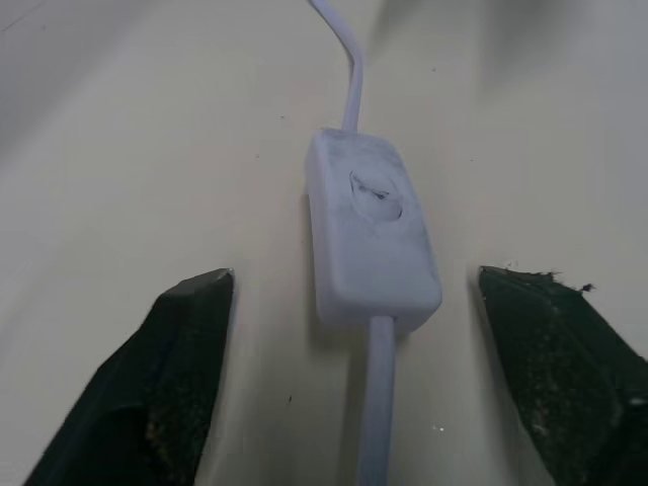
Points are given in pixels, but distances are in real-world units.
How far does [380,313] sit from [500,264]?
0.050m

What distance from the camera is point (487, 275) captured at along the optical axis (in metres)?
0.103

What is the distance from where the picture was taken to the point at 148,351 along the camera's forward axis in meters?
0.063

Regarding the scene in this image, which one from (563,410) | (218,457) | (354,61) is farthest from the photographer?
(354,61)

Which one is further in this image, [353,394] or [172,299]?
[353,394]

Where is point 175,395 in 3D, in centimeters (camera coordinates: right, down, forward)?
(-2.4, 2.5, 6.5)

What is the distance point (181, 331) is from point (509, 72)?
0.540 feet

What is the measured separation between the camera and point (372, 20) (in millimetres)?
191

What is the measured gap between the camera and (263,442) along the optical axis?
0.299 ft

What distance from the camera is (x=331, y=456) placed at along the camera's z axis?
0.090 metres

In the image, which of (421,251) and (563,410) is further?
(421,251)

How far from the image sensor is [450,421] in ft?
0.303

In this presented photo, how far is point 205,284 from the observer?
90 millimetres

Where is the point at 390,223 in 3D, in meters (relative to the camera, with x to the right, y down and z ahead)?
(0.016, -0.005, 0.095)

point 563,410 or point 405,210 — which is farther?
point 405,210

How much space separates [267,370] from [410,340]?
0.123 feet

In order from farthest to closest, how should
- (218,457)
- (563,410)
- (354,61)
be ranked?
1. (354,61)
2. (218,457)
3. (563,410)

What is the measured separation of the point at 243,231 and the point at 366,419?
0.069 m

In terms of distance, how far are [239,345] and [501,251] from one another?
3.12 inches

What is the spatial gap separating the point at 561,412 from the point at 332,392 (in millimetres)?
50

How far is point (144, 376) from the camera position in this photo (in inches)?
2.37

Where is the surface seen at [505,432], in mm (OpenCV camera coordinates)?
(41, 43, 90)

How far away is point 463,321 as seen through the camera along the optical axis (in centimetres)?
10.6
